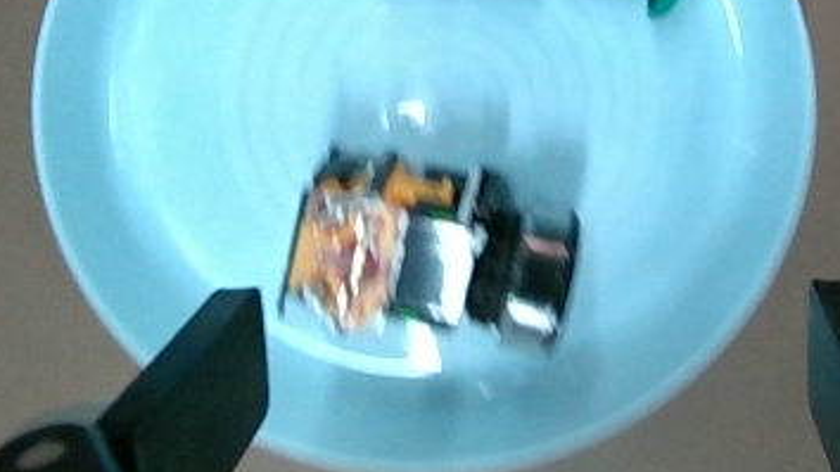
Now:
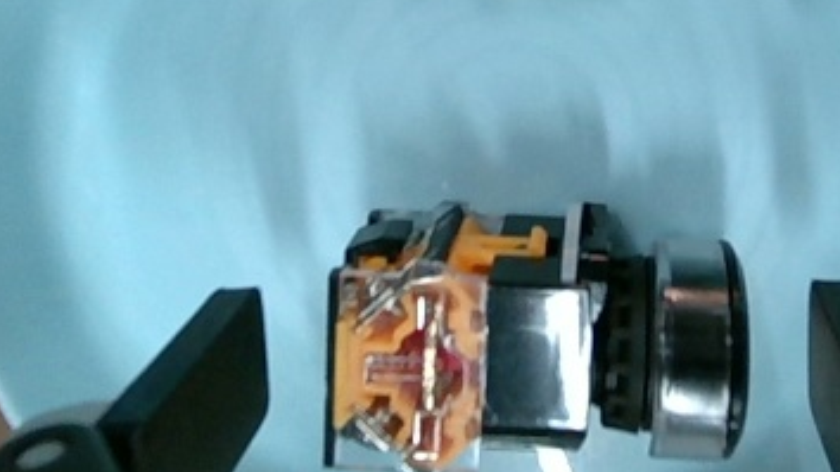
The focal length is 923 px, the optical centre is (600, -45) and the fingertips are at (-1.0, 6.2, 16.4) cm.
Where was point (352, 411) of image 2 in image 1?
[301, 280]
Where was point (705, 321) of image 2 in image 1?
[548, 263]
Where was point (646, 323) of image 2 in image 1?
[508, 258]
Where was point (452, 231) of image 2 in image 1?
[388, 171]
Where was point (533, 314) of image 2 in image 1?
[433, 238]
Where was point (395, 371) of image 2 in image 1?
[334, 261]
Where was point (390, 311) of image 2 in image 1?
[338, 220]
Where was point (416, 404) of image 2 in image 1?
[344, 283]
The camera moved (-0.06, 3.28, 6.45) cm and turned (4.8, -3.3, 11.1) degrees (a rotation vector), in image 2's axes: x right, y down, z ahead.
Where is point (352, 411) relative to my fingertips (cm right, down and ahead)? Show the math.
Match in image 1: (301, 280)
Lens distortion: small
Corrected for the turn = (301, 280) rotated by (-4.8, 3.3, -11.1) degrees = (425, 412)
Parallax in x = 425 - 352 = 73 px
Pixels from centre = 425 - 600 = -175 px
Depth = (focal length * move right - pixels from centre * move ahead) / parallax = (923 * (-0.06) - (-175) * 6.45) / 73 = (-55.38 - (-1128.75)) / 73 = 1073.37 / 73 = 14.7 cm
Right of the camera = (x - centre x) * depth / focal length = (352 - 600) * 14.7 / 923 = -3.9 cm
Down from the camera = (y - centre y) * depth / focal length = (411 - (-45)) * 14.7 / 923 = 7.3 cm
Offset = (right, down, depth) - fingertips = (-3.9, 7.3, 14.7) - (-1.0, 6.2, 16.4) = (-2.9, 1.1, -1.7) cm
Is that point where the fingertips would close? maybe
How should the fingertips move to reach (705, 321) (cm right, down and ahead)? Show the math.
Match in image 1: (548, 263)
Lens distortion: small
Corrected for the turn = (548, 263) rotated by (-4.8, 3.3, -11.1) degrees = (670, 351)
Parallax in x = 670 - 705 = -35 px
Pixels from centre = 670 - 600 = 70 px
Depth = (focal length * move right - pixels from centre * move ahead) / parallax = (923 * (-0.06) - 70 * 6.45) / (-35) = (-55.38 - 451.5) / (-35) = -506.88 / (-35) = 14.5 cm
Right of the camera = (x - centre x) * depth / focal length = (705 - 600) * 14.5 / 923 = 1.6 cm
Down from the camera = (y - centre y) * depth / focal length = (321 - (-45)) * 14.5 / 923 = 5.7 cm
Offset = (right, down, depth) - fingertips = (1.6, 5.7, 14.5) - (-1.0, 6.2, 16.4) = (2.6, -0.5, -1.9) cm
Is that point where the fingertips would close? maybe
